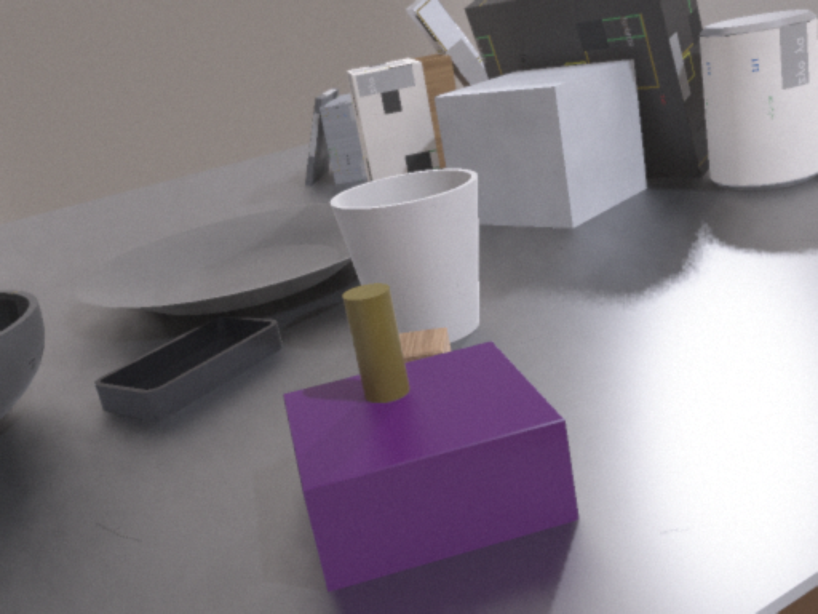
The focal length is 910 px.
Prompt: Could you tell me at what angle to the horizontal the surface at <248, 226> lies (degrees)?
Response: roughly 25 deg

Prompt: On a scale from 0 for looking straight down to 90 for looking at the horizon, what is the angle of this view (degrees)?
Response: roughly 71 deg

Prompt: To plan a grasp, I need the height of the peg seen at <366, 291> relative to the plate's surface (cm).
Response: roughly 3.9 centimeters

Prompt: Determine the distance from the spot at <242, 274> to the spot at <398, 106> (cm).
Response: roughly 17.7 centimeters

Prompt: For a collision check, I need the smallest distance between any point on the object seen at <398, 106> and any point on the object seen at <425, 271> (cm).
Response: roughly 21.3 centimeters

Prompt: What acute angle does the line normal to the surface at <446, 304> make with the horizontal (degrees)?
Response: roughly 8 deg

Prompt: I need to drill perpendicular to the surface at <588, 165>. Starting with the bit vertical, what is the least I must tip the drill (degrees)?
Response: roughly 90 deg

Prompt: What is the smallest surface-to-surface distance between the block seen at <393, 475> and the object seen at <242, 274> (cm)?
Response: roughly 20.0 centimeters

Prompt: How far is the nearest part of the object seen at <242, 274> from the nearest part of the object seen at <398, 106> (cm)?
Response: roughly 0.9 centimeters

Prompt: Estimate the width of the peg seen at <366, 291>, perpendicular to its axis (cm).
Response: roughly 1.6 centimeters

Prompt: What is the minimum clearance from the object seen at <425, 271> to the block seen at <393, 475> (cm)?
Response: roughly 9.4 centimeters

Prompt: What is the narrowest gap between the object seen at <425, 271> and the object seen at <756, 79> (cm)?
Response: roughly 23.6 centimeters

